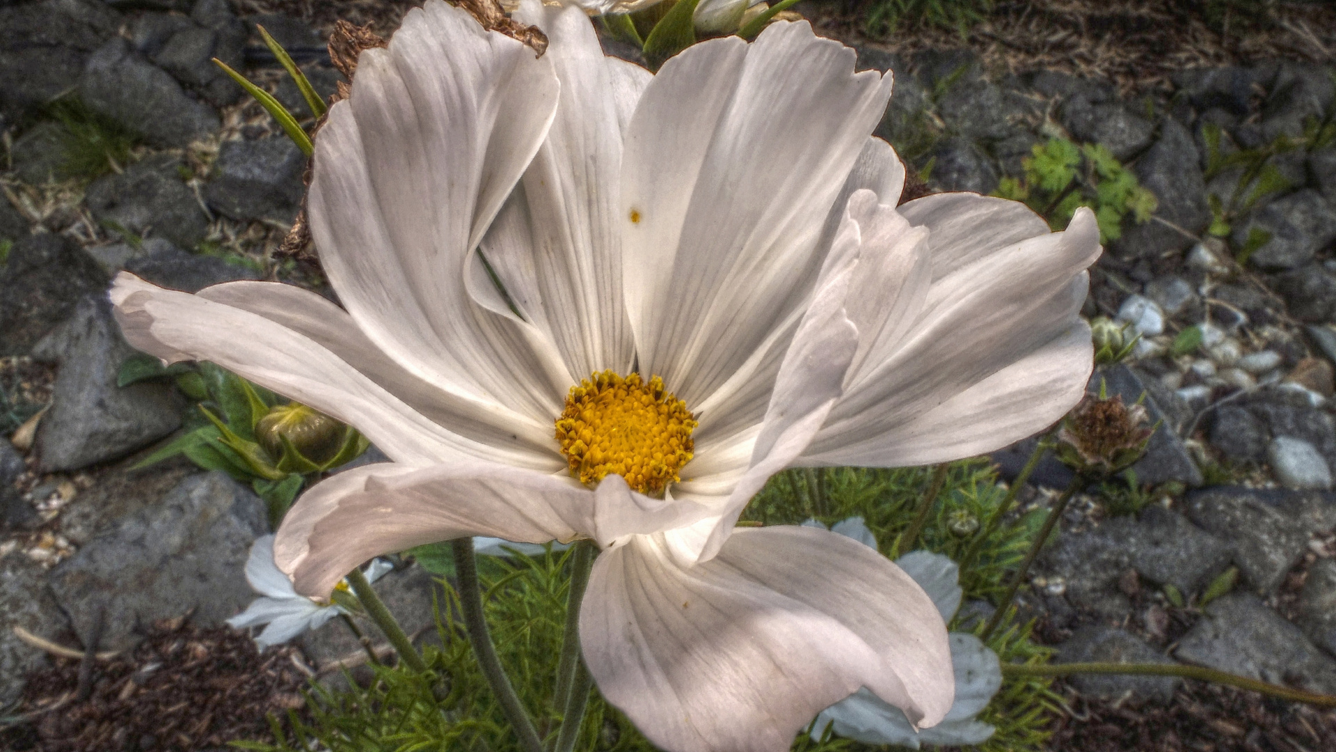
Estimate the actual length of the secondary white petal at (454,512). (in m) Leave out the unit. 0.036
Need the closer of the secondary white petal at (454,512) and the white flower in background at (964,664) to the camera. secondary white petal
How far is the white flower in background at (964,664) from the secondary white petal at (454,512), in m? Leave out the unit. 0.112
